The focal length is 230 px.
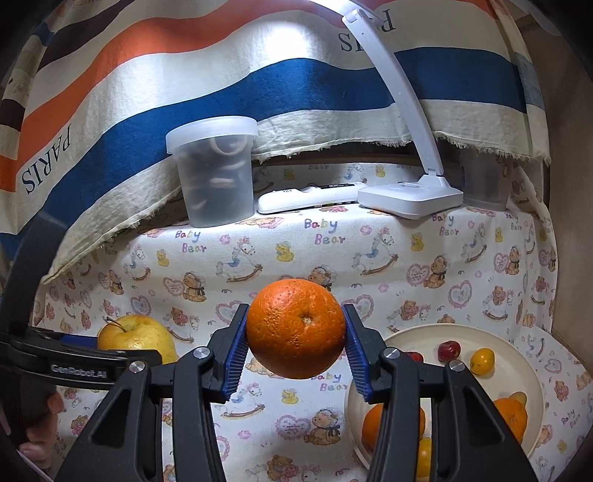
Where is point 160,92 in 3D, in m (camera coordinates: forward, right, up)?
(0.183, -0.160, 0.184)

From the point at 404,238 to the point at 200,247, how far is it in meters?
0.203

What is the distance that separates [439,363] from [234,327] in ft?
0.700

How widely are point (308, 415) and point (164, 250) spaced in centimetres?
21.6

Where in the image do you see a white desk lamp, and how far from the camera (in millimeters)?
(411, 196), 190 millimeters

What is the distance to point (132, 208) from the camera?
198 mm

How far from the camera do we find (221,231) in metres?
0.212

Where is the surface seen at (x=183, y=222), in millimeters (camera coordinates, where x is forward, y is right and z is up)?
(253, -139, 34)

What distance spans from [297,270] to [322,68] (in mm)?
233

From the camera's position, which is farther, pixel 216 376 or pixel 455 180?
pixel 455 180

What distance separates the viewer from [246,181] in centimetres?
23.0

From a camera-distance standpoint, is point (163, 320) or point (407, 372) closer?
point (407, 372)

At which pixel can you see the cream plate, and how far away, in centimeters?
(414, 333), 21.3 centimeters

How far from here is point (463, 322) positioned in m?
0.212

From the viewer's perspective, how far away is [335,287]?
222mm

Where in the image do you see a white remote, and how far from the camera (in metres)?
(307, 195), 0.253 metres

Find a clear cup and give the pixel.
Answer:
[481,185]

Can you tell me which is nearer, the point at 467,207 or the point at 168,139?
the point at 168,139

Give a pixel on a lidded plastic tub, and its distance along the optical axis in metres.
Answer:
(215, 174), 0.206 metres

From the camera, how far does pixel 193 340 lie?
23.9 centimetres

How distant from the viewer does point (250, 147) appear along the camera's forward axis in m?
0.227

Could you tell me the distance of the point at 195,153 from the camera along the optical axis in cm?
19.1
